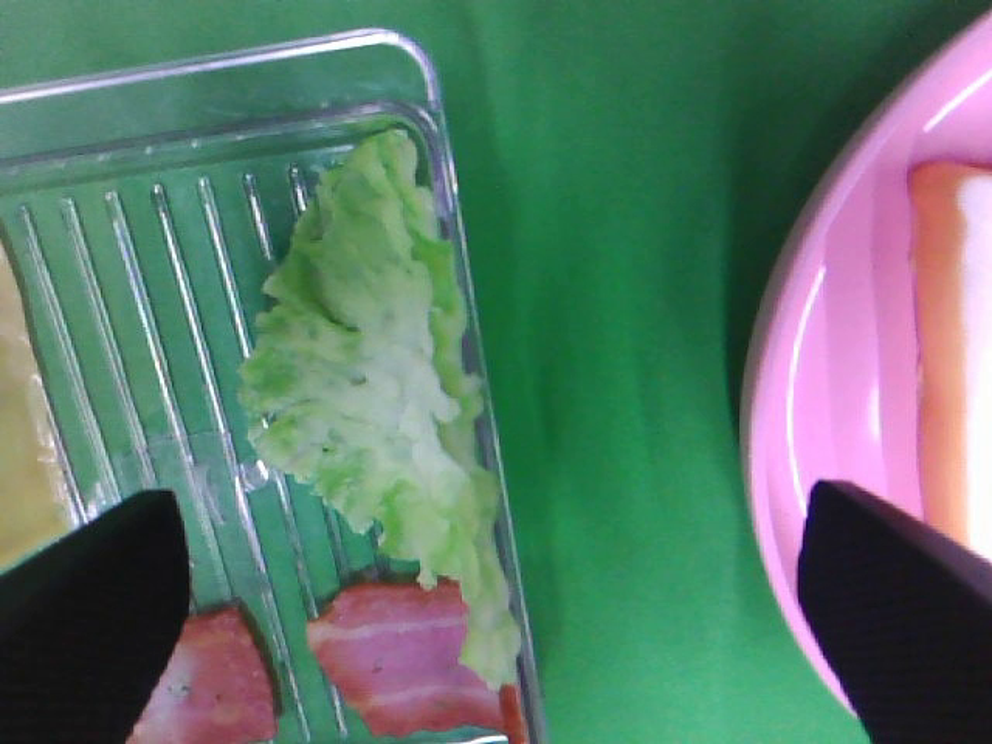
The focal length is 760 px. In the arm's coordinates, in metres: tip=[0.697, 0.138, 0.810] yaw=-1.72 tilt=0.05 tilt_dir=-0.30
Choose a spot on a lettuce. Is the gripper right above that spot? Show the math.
Lettuce: pixel (363, 394)
Going straight down, the gripper lands at: (485, 370)
Offset right in the image ≈ -0.031 m
Offset up in the image ≈ -0.007 m
Image right, in the arm's axes = (cos(yaw), sin(yaw)) = (cos(-1.72), sin(-1.72)) = (-0.149, -0.989)
Image up, in the arm's axes = (-sin(yaw), cos(yaw)) = (0.989, -0.149)
Move = offset right · image right + offset up · image up = -0.031 · (-0.149, -0.989) + (-0.007) · (0.989, -0.149) = (-0.002, 0.032) m
Target = tip + move = (0.697, 0.138) + (-0.002, 0.032) = (0.695, 0.170) m
Length of the move = √((-0.002)² + 0.032²) = 0.032 m
Lined up (within 0.02 m)? 0.032 ≥ 0.02, so no
